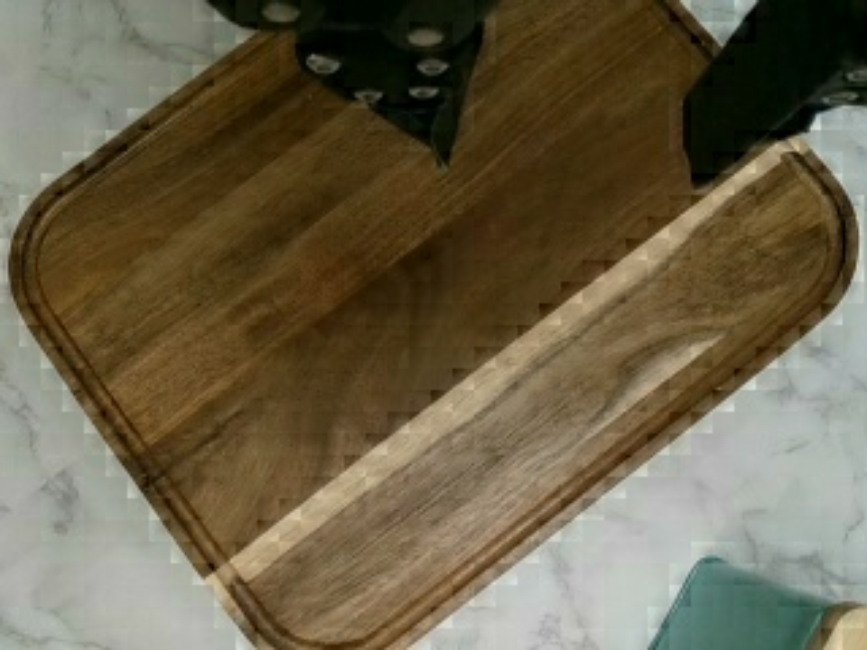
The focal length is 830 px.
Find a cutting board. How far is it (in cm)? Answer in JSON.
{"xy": [380, 345], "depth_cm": 44.2}
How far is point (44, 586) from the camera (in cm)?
44.6
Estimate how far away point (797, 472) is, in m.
0.44
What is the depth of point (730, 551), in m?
0.44
